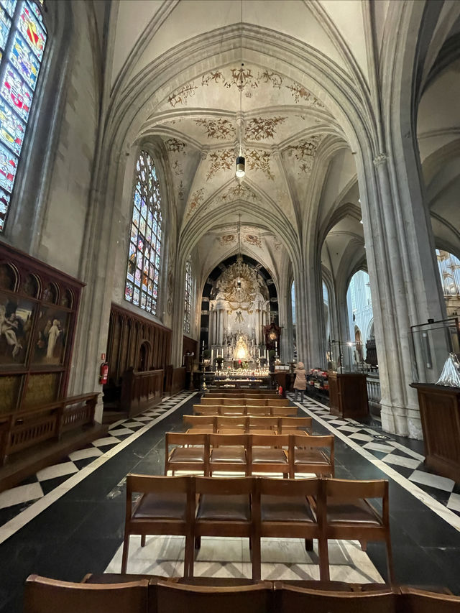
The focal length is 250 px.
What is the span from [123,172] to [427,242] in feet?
24.3

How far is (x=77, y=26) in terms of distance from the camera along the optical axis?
542 centimetres

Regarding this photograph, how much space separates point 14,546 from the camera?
1804 millimetres

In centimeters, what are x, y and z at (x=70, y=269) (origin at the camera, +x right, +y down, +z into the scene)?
(-335, -78, 527)

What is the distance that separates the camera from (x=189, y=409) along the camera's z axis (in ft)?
24.2

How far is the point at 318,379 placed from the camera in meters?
10.1

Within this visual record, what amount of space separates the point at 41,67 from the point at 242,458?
7605 millimetres

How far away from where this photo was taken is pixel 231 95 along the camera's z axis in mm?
8695

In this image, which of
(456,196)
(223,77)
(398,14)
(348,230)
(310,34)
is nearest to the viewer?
(398,14)

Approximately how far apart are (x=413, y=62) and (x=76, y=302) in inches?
356

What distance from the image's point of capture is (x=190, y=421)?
11.0 feet

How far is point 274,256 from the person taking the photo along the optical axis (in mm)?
20562

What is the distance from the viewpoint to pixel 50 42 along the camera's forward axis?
4.98 metres

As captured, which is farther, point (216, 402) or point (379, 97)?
point (379, 97)

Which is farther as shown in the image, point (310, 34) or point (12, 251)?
point (310, 34)

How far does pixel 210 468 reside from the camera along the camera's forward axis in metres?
2.33

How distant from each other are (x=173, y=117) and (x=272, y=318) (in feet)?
51.9

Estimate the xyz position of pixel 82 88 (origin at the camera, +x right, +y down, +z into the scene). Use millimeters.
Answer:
(-3347, -4952, 5691)

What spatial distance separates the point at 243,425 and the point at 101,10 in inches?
388

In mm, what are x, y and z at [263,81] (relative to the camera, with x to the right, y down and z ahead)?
(1102, -7418, 8281)

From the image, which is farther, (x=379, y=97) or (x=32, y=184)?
(x=379, y=97)

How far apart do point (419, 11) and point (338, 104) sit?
200 cm

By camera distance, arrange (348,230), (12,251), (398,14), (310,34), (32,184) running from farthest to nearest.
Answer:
(348,230), (310,34), (398,14), (32,184), (12,251)
